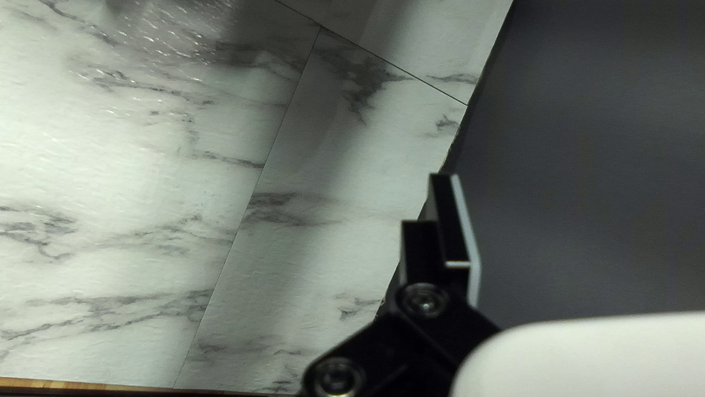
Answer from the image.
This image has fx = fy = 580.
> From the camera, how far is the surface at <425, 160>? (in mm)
Around 480 mm
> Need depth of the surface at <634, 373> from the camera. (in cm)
Around 7.1 cm
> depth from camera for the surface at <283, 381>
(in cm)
Around 47.2 cm
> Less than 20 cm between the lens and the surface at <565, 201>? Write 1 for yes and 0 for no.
0
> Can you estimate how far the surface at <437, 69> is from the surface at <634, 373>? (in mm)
Around 407 mm
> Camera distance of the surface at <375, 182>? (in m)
Around 0.460 m
